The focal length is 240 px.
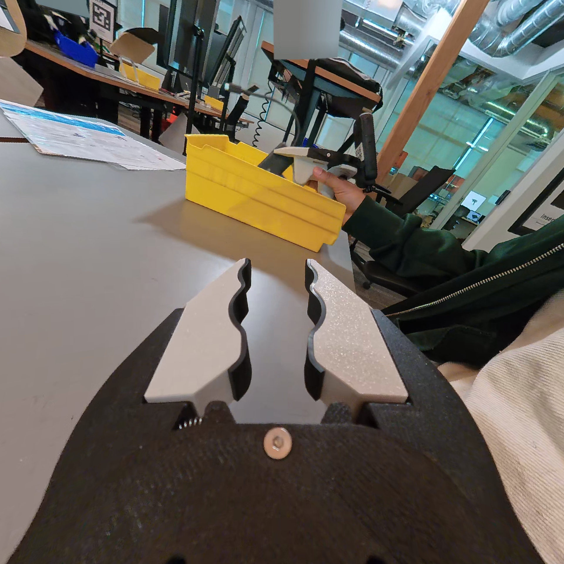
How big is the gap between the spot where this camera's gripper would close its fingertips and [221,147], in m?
0.489

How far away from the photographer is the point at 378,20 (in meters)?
3.872

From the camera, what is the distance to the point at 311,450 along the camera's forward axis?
0.161 feet

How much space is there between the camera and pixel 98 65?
2140 mm

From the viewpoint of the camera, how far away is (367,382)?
67mm

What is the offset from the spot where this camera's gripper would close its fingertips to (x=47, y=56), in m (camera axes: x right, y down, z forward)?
(-1.520, -1.449, 1.381)

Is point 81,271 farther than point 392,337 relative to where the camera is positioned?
Yes

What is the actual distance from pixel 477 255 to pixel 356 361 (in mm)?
439

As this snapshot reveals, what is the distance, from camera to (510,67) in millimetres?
2980

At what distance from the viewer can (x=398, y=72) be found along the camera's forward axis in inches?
170.54

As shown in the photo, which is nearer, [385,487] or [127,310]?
[385,487]

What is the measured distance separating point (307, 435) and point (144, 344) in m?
0.059

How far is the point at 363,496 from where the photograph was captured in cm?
4.3

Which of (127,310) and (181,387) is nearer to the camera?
(181,387)

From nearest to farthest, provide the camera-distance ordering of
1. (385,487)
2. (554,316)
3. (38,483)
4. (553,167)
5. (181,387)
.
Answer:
(385,487), (181,387), (38,483), (554,316), (553,167)

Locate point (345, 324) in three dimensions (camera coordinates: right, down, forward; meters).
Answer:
(0.023, 0.015, 0.086)

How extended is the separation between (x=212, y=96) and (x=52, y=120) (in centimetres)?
535.8

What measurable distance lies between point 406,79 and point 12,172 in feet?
20.418

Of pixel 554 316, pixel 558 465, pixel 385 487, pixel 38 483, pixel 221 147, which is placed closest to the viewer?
pixel 385 487

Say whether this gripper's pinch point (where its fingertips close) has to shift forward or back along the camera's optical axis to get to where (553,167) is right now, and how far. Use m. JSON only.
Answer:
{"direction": "forward", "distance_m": 1.941}

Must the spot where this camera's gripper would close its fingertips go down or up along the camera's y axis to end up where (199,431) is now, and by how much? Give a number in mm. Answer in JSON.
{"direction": "down", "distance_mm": 47}

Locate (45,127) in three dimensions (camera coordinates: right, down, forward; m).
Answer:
(-0.451, -0.295, 0.450)

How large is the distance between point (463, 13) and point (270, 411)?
127.58 inches

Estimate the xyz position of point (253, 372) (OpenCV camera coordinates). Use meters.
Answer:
(-0.023, 0.075, 0.198)

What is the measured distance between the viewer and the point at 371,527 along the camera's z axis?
0.040m

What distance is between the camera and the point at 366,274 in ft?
1.303

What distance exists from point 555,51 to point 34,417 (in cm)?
487.4
